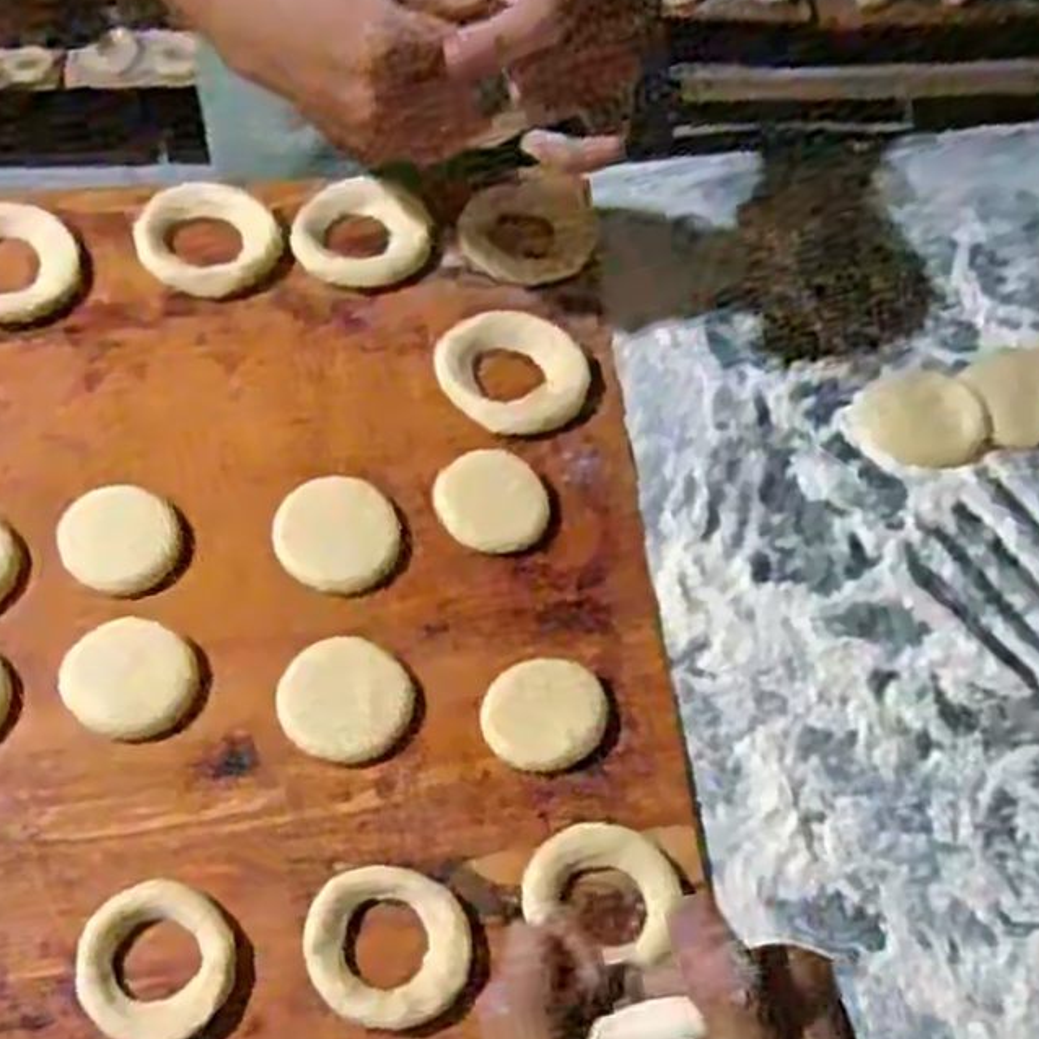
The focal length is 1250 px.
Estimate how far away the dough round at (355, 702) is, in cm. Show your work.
Opposite edges: (274, 703), (419, 703)
True size: about 6.8 cm
Apparent size = 419 - 274 = 145 px
Depth = focal length * true size / apparent size = 1250 * 6.8 / 145 = 58.6 cm
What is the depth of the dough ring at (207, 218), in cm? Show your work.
Opposite edges: (132, 239), (284, 239)
True size: about 8.7 cm
Apparent size = 284 - 132 = 152 px
Depth = focal length * true size / apparent size = 1250 * 8.7 / 152 = 71.5 cm
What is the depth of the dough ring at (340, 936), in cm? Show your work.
Opposite edges: (301, 949), (474, 949)
True size: about 7.5 cm
Apparent size = 474 - 301 = 173 px
Depth = focal length * true size / apparent size = 1250 * 7.5 / 173 = 54.2 cm
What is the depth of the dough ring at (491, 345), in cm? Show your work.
Opposite edges: (434, 374), (593, 374)
True size: about 8.6 cm
Apparent size = 593 - 434 = 159 px
Depth = focal length * true size / apparent size = 1250 * 8.6 / 159 = 67.6 cm
